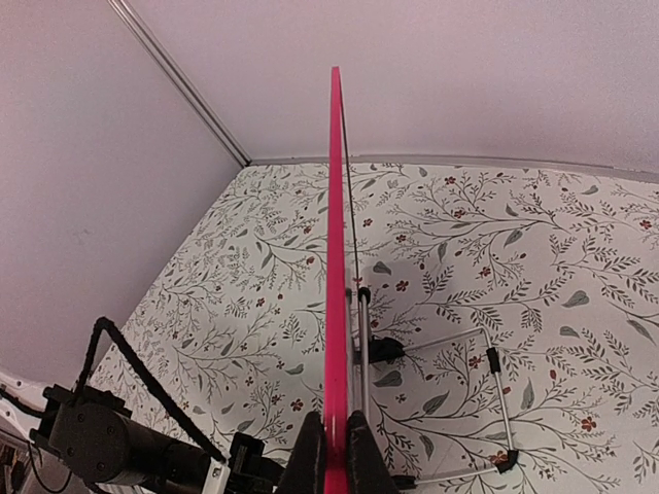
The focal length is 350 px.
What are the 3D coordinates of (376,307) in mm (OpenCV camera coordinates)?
(57, 78, 439)

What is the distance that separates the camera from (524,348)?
1.024 ft

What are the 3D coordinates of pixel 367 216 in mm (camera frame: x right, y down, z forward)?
(57, -46, 557)

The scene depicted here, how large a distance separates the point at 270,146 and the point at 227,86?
19.2 cm

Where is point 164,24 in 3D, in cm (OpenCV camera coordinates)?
(-38.8, -51.3, 63.8)

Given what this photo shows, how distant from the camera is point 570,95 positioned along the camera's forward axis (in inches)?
13.76

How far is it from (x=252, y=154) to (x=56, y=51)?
60.2 cm

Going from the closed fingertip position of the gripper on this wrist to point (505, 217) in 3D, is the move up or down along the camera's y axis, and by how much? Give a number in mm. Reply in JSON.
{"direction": "up", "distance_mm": 89}

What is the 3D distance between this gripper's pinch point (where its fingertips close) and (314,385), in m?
0.336

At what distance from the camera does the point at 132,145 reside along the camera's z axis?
74.6cm

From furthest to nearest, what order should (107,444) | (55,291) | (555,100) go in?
(55,291) → (555,100) → (107,444)

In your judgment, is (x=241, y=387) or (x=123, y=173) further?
(x=123, y=173)

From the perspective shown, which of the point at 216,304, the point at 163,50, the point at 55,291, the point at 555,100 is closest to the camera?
the point at 555,100

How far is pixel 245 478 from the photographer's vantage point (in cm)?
17.4

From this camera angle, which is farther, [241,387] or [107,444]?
[241,387]

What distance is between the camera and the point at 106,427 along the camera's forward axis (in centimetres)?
17.9

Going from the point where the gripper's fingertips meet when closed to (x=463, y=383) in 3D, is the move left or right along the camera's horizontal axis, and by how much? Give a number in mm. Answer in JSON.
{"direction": "right", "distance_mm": 134}

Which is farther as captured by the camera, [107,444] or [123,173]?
[123,173]

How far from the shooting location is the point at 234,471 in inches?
6.99

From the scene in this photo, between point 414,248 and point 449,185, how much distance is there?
12.3cm

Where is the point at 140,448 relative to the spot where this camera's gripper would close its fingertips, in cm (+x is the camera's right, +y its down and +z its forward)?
(-13.6, 9.0, 10.0)

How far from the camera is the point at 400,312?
0.417 m

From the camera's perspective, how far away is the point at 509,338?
0.328m

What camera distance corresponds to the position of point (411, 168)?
1.900 feet

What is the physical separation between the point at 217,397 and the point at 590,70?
665 mm

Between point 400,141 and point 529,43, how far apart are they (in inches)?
12.02

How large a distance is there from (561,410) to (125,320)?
0.926 meters
